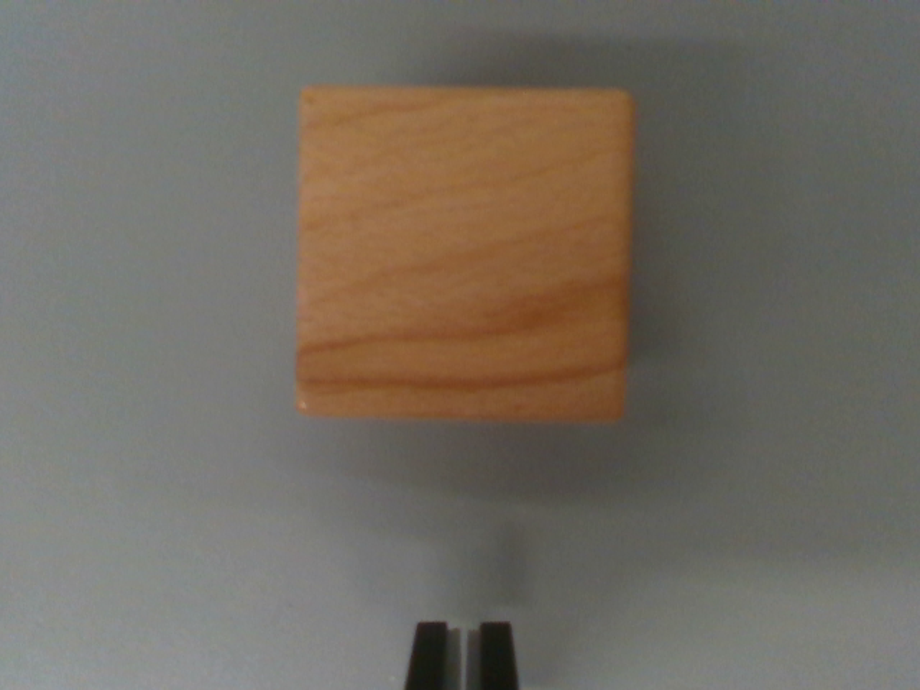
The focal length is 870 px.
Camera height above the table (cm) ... 16.0
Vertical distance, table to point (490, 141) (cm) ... 4.4
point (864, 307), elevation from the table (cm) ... 0.0
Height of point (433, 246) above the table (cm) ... 4.4
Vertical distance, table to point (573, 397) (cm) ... 4.3
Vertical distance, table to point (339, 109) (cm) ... 4.4
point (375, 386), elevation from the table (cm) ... 4.3
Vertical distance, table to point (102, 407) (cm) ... 0.0
